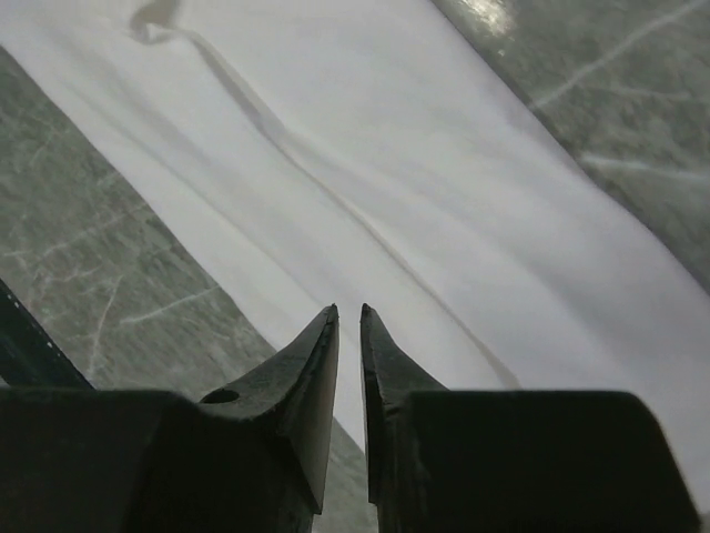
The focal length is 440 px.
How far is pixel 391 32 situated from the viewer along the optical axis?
0.211m

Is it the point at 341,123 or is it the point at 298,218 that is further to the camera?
the point at 298,218

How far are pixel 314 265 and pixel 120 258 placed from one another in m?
0.179

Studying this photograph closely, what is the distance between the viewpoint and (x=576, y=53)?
18.5 cm

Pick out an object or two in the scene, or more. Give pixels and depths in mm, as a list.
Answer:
- white cloth (421, 168): 227 mm

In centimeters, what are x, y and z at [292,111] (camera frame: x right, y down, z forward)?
(-4.0, -8.6, 24.5)

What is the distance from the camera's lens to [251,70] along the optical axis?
0.247 meters

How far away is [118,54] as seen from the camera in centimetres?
28.2

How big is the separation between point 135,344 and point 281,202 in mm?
210

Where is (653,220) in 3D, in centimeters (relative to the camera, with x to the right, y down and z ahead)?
(13.0, -2.0, 19.3)

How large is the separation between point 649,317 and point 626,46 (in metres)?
0.122

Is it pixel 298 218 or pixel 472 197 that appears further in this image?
pixel 298 218

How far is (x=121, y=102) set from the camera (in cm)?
29.3

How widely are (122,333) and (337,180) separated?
0.848 feet

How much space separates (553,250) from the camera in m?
0.214

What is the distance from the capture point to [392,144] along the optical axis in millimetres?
229

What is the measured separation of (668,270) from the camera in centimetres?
19.7

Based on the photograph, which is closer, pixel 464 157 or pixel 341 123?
pixel 464 157
